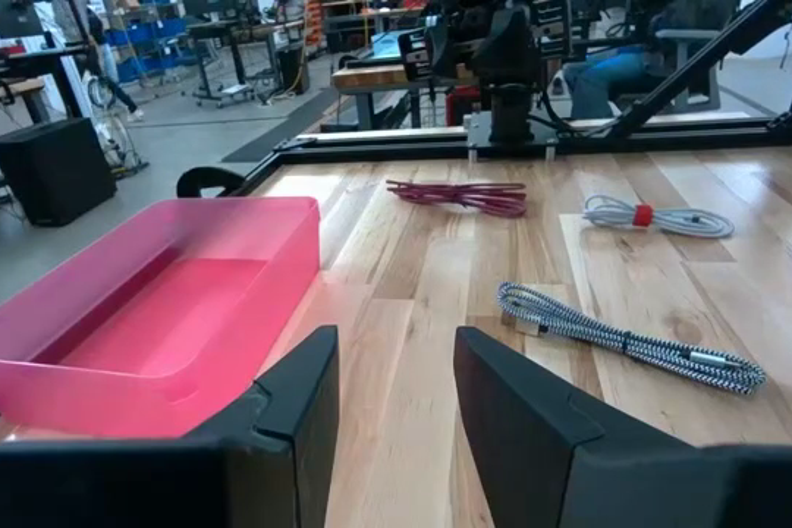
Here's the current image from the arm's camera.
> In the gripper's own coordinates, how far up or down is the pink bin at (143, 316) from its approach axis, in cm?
down 12.7
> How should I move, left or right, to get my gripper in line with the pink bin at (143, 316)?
left
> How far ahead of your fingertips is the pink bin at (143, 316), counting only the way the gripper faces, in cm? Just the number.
28.3
